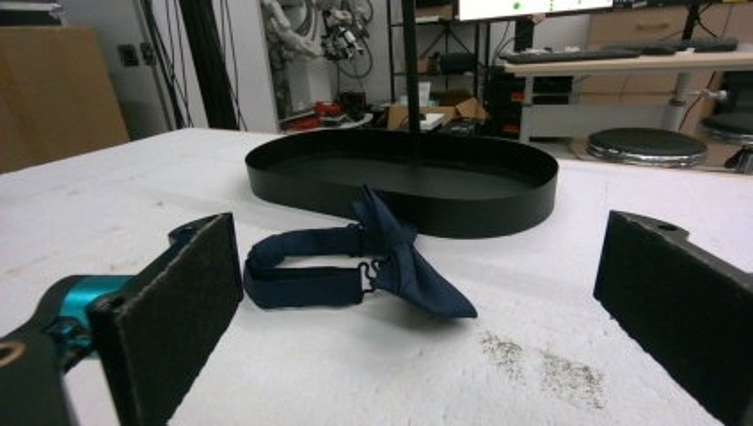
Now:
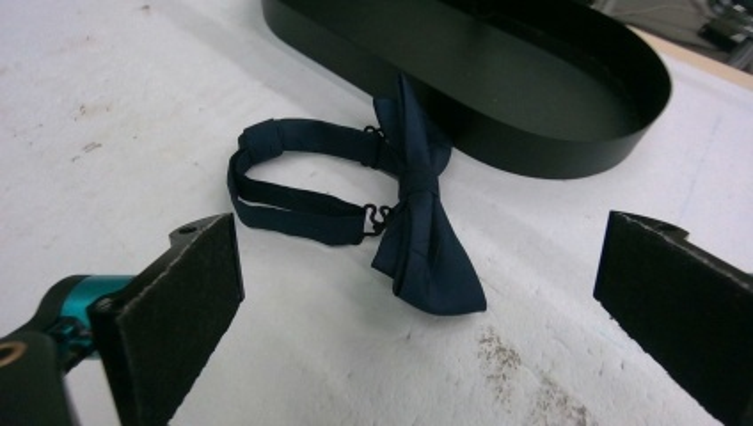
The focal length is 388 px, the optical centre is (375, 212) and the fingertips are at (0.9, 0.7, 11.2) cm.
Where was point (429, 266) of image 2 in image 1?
[419, 286]
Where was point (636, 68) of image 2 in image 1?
[533, 163]
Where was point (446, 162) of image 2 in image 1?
[415, 235]
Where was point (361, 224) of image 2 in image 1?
[359, 282]
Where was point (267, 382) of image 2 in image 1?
[303, 411]
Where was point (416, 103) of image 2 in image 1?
[382, 201]
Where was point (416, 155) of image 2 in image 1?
[389, 225]
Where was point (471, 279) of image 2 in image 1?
[457, 293]
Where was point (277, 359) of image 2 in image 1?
[309, 392]
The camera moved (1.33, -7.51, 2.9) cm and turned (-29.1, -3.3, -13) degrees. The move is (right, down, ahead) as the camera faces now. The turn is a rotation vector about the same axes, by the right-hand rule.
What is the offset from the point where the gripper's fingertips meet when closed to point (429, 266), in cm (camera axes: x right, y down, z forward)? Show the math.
In image 1: (419, 286)
Lens distortion: small
Without the rotation = (419, 286) rotated by (29.1, 3.3, 13) degrees = (448, 97)
Parallax in y = 97 − 266 = -169 px
Pixels from centre = 97 − 212 = -115 px
Depth = (focal length × move down − pixels from centre × move ahead) ÷ parallax = (388 × (-7.51) − (-115) × 2.9) ÷ (-169) = (-2913.88 − (-333.5)) ÷ (-169) = -2580.38 ÷ (-169) = 15.3 cm
Right of the camera = (x − centre x) × depth ÷ focal length = (429 − 375) × 15.3 ÷ 388 = 2.1 cm
Down from the camera = (y − centre y) × depth ÷ focal length = (266 − 212) × 15.3 ÷ 388 = 2.1 cm
From the fingertips = (right, down, depth) − fingertips = (2.1, 2.1, 15.3) − (0.9, 0.7, 11.2) = (1.2, 1.4, 4.1) cm
Between the fingers? no
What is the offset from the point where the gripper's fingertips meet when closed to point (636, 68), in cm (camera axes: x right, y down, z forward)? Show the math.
In image 1: (533, 163)
Lens distortion: small
Without the rotation = (533, 163) rotated by (29.1, 3.3, 13) degrees = (630, -22)
Parallax in y = -22 − 68 = -90 px
Pixels from centre = -22 − 212 = -234 px
Depth = (focal length × move down − pixels from centre × move ahead) ÷ parallax = (388 × (-7.51) − (-234) × 2.9) ÷ (-90) = (-2913.88 − (-678.6)) ÷ (-90) = -2235.28 ÷ (-90) = 24.8 cm
Right of the camera ≈ 16.9 cm
Down from the camera ≈ -9.3 cm
From the fingertips = (right, down, depth) − fingertips = (16.9, -9.3, 24.8) − (0.9, 0.7, 11.2) = (16.0, -10.0, 13.6) cm
Between the fingers? no
